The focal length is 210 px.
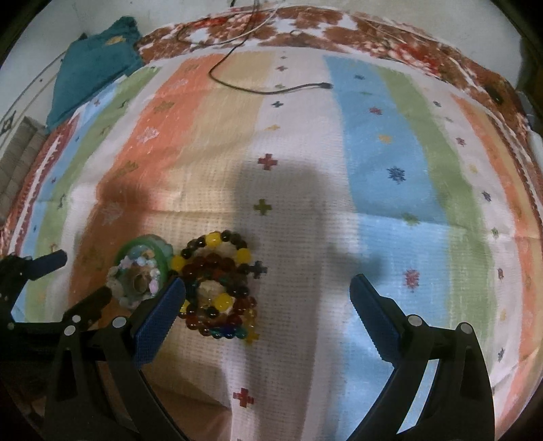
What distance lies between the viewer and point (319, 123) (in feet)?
0.765

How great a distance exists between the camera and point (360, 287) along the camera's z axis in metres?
0.098

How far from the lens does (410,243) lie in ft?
0.530

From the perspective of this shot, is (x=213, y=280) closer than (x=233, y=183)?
Yes

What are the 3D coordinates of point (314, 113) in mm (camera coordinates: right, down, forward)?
(57, -142, 242)

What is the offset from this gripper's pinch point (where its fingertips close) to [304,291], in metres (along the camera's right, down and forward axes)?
(0.025, 0.018, 0.029)

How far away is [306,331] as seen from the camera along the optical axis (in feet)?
0.475

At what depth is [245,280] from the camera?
166 mm

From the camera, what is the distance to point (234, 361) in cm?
13.9

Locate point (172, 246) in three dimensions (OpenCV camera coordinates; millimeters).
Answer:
(-94, 24, 184)

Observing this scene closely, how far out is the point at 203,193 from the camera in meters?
0.200

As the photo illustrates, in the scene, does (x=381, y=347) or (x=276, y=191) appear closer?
(x=381, y=347)

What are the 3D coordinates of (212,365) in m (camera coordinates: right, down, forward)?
(-0.048, 0.119, 0.138)

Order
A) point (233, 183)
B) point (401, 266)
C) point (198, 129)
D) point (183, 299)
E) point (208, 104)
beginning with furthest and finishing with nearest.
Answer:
point (208, 104), point (198, 129), point (233, 183), point (401, 266), point (183, 299)

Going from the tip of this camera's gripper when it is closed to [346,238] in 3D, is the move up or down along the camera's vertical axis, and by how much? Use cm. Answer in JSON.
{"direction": "up", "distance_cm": 2.2}

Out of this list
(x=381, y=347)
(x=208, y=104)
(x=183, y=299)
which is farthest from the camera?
(x=208, y=104)

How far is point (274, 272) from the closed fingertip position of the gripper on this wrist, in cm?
3.9

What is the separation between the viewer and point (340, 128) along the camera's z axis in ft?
0.751

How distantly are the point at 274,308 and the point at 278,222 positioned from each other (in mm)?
73

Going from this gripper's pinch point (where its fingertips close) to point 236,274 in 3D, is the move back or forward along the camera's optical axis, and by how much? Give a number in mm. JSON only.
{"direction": "forward", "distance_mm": 37}

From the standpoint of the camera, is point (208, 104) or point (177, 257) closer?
point (177, 257)

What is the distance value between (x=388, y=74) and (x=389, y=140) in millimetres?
245

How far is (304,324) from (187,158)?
0.211 m

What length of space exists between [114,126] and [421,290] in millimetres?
501

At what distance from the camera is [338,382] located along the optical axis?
12.4 centimetres

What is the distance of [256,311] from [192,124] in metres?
0.244

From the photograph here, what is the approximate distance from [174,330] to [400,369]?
171 mm
